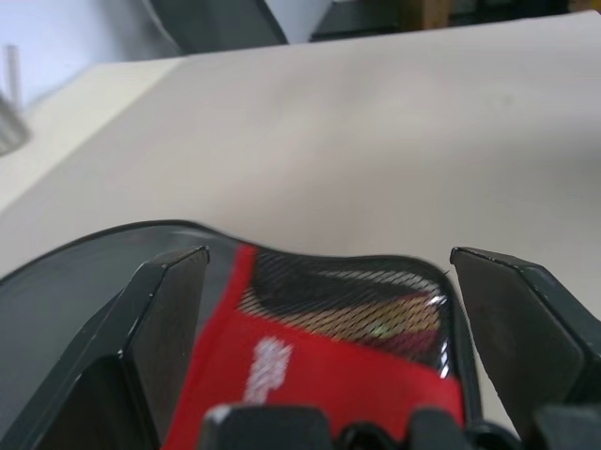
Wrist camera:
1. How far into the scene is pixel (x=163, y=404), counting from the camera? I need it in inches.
2.8 in
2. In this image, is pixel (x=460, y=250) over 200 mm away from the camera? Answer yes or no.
no
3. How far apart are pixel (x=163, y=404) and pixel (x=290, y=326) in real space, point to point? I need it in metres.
0.108 m
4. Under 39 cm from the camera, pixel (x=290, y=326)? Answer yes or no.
yes
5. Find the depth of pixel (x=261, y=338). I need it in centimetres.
17.1 cm
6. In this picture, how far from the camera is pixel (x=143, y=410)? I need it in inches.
2.5 in
